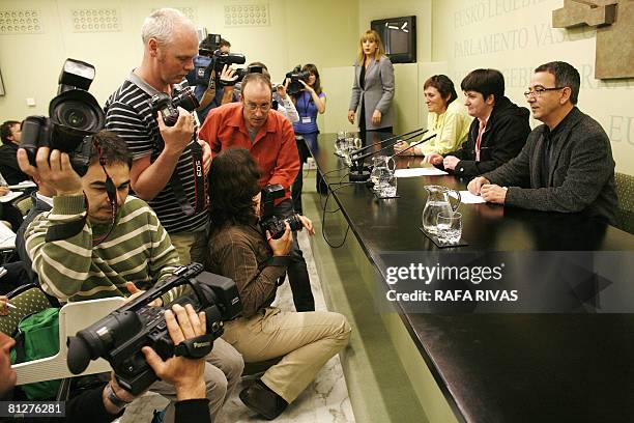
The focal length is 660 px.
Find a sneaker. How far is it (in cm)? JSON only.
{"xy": [263, 400], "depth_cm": 251.4}
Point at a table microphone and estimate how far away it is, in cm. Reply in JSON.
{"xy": [359, 160], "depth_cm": 318.1}
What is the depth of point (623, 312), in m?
1.671
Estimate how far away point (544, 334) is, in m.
1.609
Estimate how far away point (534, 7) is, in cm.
398.2
